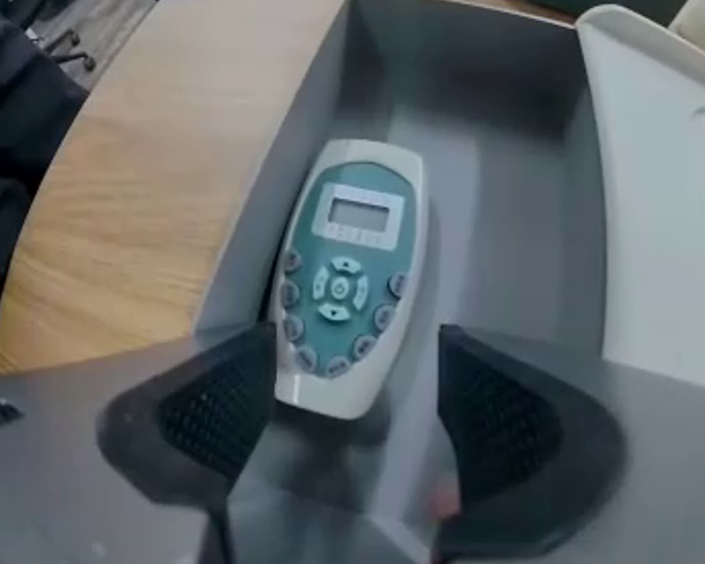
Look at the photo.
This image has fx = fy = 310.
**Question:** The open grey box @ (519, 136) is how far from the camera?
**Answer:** 0.146 meters

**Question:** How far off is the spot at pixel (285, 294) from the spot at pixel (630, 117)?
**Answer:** 0.154 meters

